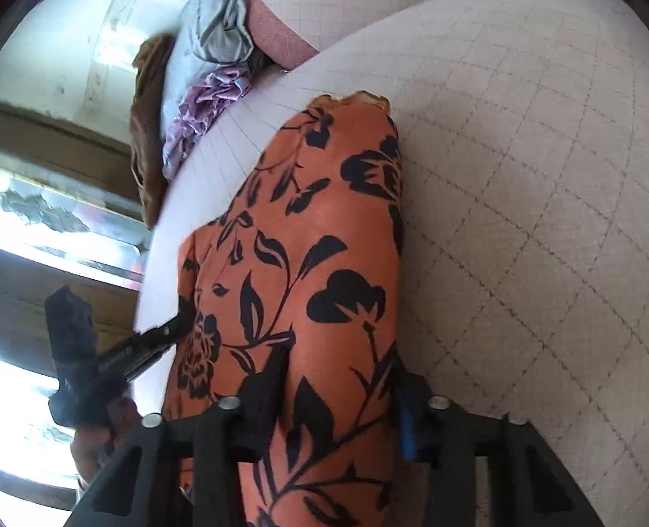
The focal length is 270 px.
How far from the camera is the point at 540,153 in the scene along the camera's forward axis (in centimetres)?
10.4

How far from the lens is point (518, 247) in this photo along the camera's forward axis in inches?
4.15

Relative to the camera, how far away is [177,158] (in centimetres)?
64.7

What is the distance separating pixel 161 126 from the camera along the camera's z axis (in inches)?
23.91

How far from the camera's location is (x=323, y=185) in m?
0.127

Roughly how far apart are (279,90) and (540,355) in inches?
19.29

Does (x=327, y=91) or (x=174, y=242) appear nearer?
(x=327, y=91)

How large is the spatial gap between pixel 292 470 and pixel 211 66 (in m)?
0.668

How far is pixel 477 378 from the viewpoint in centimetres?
10.1

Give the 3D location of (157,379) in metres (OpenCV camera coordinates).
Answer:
(-0.308, 0.210, 0.396)

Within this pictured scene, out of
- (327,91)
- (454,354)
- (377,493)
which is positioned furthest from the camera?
(327,91)

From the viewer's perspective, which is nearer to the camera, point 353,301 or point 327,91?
point 353,301

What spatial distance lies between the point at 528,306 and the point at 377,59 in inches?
11.53

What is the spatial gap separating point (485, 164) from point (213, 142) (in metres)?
0.571

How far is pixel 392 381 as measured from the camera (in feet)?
0.293

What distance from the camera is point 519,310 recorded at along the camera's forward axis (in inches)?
3.83

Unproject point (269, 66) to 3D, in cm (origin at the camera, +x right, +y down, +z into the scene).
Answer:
(-12.1, -43.4, 47.2)

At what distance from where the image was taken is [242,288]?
15.0 cm

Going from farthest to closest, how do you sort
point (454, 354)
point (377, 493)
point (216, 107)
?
point (216, 107)
point (454, 354)
point (377, 493)

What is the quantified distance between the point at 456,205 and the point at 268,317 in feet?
0.379

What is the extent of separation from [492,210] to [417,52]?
202 mm

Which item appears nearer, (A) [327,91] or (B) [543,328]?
(B) [543,328]

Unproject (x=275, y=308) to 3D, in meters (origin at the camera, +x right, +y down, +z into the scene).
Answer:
(-0.023, 0.021, 0.124)
